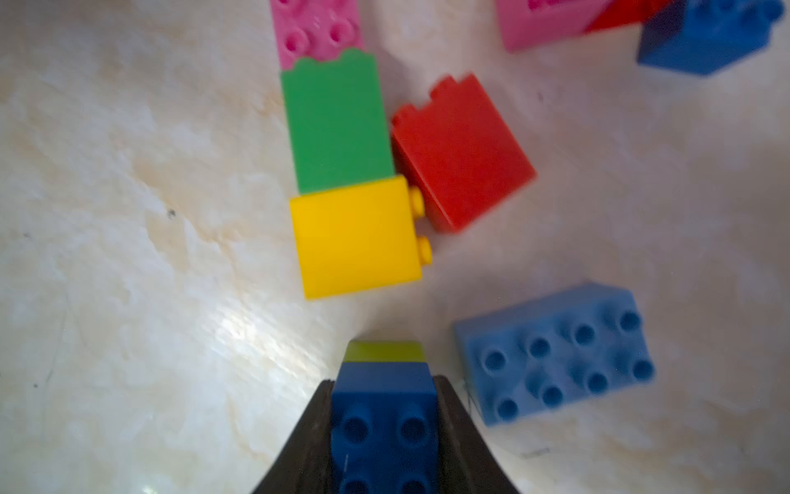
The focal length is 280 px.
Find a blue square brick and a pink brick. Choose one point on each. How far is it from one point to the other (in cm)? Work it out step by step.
Blue square brick: pixel (549, 352), depth ≈ 9.7 cm
Pink brick: pixel (317, 26), depth ≈ 10.1 cm
Gap in the image plane ≈ 13.8 cm
Depth gap = 10.1 − 9.7 = 0.4 cm
Straight-line distance = √(gap in the image plane² + depth gap²) = √(13.8² + 0.4²) = 13.8 cm
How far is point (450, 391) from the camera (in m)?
0.086
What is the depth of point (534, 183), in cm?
12.0
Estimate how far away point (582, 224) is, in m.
0.120
